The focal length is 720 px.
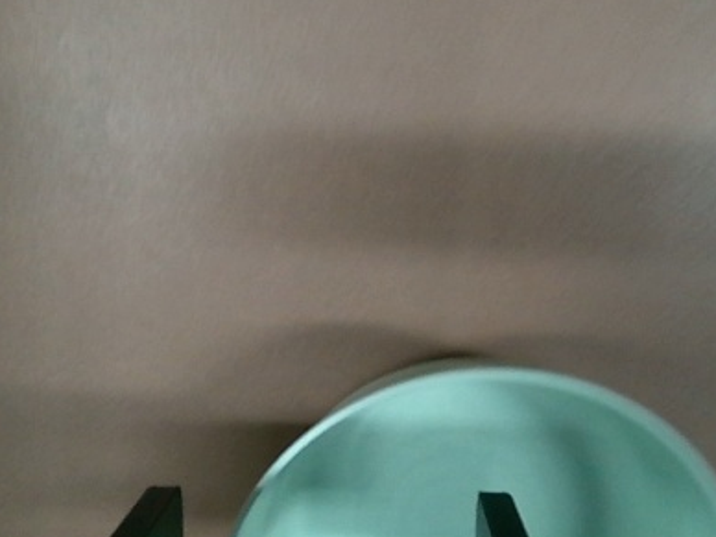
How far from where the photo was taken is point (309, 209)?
0.188 meters

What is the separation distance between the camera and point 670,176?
187 millimetres

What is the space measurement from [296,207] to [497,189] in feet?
0.173

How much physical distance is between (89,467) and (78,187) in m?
0.078

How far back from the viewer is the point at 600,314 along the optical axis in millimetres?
193

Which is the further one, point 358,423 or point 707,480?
point 358,423

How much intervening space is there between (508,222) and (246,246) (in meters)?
0.069

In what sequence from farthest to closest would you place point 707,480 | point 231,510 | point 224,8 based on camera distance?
point 231,510, point 224,8, point 707,480

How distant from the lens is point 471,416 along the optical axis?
0.195 meters

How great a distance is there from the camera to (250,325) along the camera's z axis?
0.634ft

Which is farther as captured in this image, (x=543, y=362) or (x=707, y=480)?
(x=543, y=362)

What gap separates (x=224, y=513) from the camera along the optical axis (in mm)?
203

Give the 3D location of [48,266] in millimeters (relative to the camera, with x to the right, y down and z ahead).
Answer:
(-82, 0, 190)

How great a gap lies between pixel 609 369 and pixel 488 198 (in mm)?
59

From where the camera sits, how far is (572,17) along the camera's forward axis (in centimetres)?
18.0

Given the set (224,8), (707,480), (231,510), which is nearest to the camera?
(707,480)

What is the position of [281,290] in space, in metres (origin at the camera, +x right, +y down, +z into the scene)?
(-0.020, 0.006, 0.192)

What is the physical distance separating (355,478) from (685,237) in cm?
11.1

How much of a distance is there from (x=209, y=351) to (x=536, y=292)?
90mm

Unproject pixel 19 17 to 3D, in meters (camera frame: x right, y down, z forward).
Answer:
(-0.084, -0.063, 0.180)

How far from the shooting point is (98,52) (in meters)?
0.181

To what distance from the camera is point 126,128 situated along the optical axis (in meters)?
0.185
